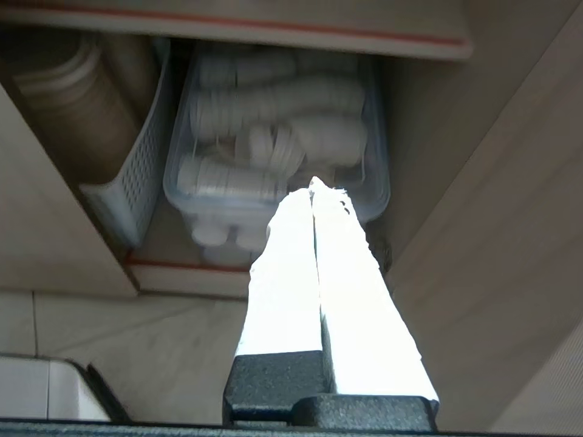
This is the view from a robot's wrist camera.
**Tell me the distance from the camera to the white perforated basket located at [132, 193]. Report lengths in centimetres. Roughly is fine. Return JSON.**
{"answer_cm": 59}

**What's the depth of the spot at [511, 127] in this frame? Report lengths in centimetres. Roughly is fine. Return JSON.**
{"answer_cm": 31}

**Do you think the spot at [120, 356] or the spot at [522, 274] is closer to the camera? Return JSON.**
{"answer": "spot at [522, 274]"}

